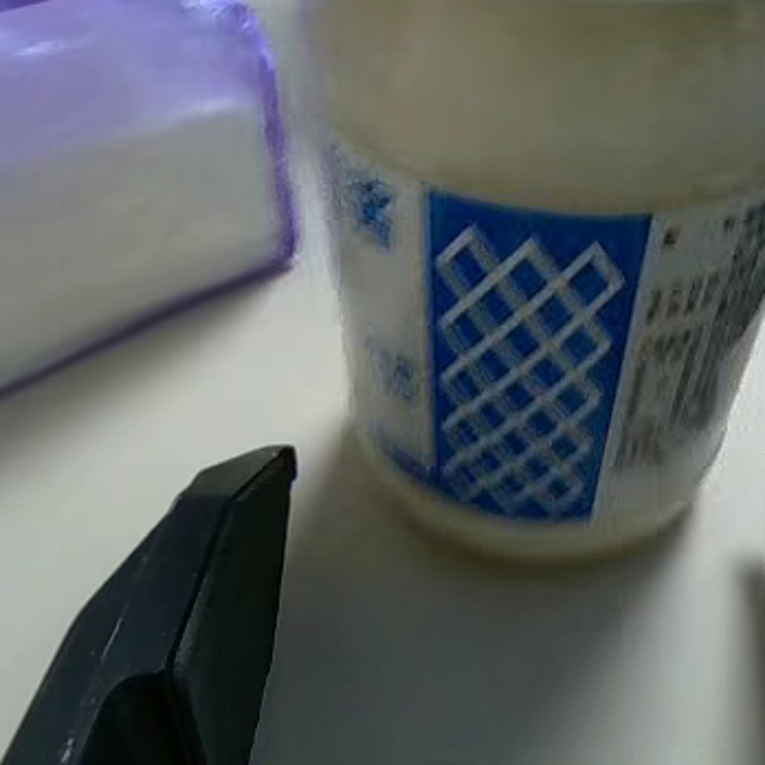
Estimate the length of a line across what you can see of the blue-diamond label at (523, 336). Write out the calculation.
Physical size ≈ 4.6 cm
Edges: (346, 325), (747, 351)
Apparent size = √((747 - 346)² + (351 - 325)²) = 402 px
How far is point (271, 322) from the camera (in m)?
0.16
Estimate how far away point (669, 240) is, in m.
0.08
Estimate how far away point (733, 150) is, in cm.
7.4
